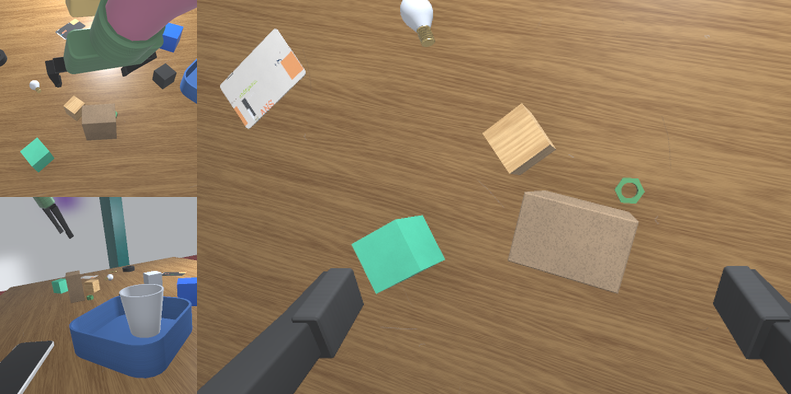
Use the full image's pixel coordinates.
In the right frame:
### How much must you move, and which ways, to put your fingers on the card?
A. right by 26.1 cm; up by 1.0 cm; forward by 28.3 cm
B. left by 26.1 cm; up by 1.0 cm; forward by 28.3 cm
B. left by 26.1 cm; up by 1.0 cm; forward by 28.3 cm

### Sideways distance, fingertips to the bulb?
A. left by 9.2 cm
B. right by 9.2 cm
A. left by 9.2 cm

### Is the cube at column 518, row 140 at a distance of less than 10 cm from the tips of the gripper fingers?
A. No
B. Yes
A. No

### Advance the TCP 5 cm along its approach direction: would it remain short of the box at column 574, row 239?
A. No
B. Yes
B. Yes

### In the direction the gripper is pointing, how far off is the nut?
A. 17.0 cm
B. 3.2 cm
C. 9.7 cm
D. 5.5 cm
A. 17.0 cm

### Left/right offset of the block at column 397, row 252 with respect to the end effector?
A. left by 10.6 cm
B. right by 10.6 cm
A. left by 10.6 cm

